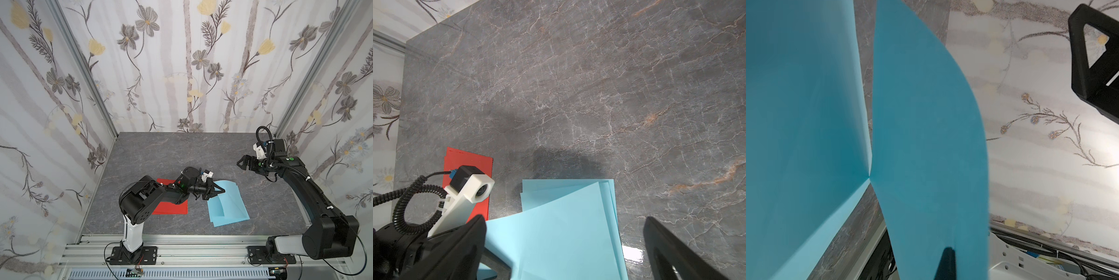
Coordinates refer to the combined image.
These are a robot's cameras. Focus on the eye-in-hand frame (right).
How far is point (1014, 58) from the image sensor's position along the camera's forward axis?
0.516m

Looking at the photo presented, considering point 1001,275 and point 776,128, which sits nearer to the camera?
point 776,128

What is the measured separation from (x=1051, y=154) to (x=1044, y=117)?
10.6cm

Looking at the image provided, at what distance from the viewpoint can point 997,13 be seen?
1.589ft

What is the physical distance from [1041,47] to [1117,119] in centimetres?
37.8

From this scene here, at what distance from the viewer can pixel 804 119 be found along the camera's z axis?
15.5 centimetres

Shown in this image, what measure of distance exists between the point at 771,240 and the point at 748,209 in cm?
3.3

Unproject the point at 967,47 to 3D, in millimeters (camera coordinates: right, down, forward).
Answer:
(88, -212, 533)

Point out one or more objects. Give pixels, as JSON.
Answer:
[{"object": "blue sheet", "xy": [929, 109]}]

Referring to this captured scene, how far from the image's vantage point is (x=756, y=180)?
0.134m

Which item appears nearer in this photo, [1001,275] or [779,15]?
[779,15]

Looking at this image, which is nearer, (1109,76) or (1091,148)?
(1109,76)

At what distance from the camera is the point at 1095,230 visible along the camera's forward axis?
0.657 meters

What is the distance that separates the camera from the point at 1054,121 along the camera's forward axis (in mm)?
553

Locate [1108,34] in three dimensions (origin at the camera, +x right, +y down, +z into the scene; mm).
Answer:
(155, -87, 180)

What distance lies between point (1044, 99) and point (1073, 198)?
31.0 centimetres

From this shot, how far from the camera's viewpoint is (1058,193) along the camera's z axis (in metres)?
0.642

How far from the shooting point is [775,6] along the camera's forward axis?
0.118 metres
